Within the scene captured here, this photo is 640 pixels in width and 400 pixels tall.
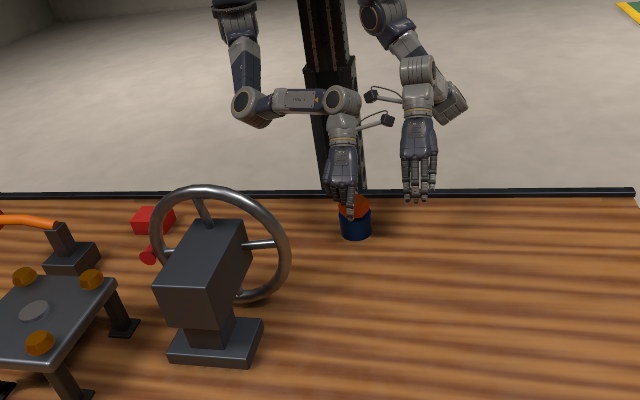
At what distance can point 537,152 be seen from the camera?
3009 millimetres

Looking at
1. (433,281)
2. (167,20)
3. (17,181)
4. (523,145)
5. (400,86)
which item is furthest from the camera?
(167,20)

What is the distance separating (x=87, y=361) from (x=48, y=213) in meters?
0.666

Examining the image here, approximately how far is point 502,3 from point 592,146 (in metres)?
3.573

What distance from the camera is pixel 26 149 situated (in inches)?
162.39

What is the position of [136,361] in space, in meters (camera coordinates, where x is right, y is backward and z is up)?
(-0.347, -0.948, -0.306)

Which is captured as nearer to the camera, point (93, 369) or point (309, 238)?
point (93, 369)

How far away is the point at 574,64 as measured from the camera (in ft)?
13.340

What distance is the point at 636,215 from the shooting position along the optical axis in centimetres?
110.5

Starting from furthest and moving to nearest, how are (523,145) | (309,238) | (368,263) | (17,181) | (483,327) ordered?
1. (17,181)
2. (523,145)
3. (309,238)
4. (368,263)
5. (483,327)

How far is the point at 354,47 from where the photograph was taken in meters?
5.243

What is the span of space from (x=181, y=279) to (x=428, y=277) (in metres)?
0.498

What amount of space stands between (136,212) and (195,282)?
2.229ft

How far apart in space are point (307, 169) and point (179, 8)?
627.9 cm

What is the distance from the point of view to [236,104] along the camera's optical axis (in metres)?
1.298

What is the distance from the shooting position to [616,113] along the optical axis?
10.769 ft

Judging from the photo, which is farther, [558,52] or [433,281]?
[558,52]

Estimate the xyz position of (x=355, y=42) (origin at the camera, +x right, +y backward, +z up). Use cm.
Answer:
(38.2, -538.7, 169.4)

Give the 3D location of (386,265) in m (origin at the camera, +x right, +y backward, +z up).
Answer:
(0.143, -1.079, -0.141)

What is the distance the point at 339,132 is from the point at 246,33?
0.494 m

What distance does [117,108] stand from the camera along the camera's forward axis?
15.280 ft

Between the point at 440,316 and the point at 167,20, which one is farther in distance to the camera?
the point at 167,20

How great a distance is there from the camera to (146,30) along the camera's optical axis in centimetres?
727.2
